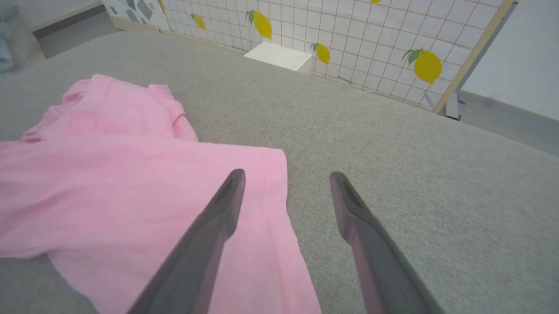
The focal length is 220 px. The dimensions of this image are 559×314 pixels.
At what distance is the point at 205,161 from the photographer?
0.170 meters

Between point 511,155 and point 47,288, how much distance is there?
43.0cm

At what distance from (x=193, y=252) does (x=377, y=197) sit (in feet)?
0.513

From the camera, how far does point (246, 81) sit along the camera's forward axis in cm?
29.9

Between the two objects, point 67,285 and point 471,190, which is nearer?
point 67,285

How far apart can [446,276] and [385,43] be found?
2.282 ft

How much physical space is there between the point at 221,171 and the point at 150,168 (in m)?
0.053

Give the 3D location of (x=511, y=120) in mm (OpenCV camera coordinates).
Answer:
(853, -130, 763)

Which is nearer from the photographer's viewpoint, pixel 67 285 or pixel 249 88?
pixel 67 285

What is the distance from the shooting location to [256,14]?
79.8 cm

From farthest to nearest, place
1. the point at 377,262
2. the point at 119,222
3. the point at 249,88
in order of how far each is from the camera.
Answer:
the point at 249,88
the point at 119,222
the point at 377,262

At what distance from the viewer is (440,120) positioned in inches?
10.16

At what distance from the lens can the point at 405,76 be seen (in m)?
0.685

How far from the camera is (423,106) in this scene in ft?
2.349

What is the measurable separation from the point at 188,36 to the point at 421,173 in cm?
119.4

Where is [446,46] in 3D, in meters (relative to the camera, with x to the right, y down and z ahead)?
(0.458, -0.298, 0.578)

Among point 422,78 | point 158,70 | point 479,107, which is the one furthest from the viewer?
point 479,107

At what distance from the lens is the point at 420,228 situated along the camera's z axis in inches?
6.45

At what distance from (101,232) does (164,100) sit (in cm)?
13.9

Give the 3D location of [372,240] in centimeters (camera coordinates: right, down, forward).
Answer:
(3.0, 2.8, 7.0)

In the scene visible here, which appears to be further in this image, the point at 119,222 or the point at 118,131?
the point at 118,131

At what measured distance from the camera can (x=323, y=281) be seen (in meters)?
0.141

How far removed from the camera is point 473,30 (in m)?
0.525
